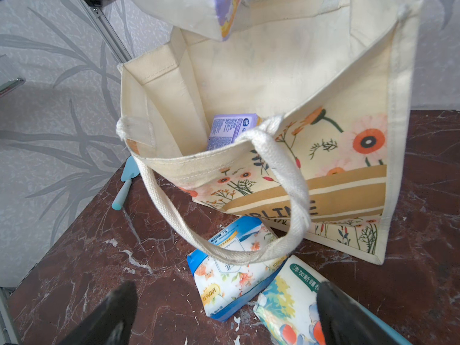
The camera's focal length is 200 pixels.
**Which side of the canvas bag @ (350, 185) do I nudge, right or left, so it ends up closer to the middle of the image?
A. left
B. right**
B

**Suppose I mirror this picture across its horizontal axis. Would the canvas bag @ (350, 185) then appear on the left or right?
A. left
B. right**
B

